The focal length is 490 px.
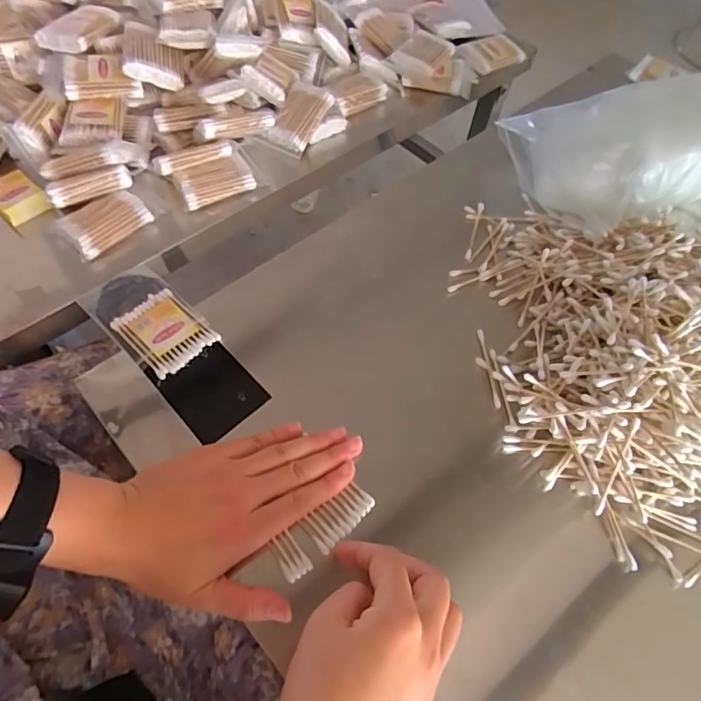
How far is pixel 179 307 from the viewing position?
0.414 metres

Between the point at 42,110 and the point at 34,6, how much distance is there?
133mm

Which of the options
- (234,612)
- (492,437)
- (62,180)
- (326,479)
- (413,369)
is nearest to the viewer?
(234,612)

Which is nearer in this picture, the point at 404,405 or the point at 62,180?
the point at 62,180

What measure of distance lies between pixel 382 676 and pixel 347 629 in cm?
2.5

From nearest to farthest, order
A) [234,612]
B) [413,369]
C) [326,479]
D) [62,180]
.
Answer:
[234,612] → [326,479] → [62,180] → [413,369]

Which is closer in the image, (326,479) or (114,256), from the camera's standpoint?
(326,479)

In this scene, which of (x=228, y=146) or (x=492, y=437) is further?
(x=492, y=437)

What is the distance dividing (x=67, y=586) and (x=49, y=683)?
0.073 metres

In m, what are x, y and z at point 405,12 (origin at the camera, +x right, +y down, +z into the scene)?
(0.080, -0.490, 0.715)

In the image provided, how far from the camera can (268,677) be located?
0.311m

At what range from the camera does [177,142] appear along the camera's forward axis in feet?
1.730

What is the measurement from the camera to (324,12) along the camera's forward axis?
62.8 centimetres

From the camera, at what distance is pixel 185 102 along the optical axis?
515 mm

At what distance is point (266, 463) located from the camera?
0.331 metres

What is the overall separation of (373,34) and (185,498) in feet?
2.003

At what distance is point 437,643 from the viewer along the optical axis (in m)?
0.256

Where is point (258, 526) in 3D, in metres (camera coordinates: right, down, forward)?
(-0.058, 0.110, 0.310)

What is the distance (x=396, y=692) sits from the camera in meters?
0.227

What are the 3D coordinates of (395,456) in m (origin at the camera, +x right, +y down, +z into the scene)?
(0.172, 0.405, 1.888)

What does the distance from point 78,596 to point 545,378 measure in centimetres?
38.8

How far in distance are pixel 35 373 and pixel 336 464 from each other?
0.270 m

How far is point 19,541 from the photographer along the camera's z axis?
0.822ft
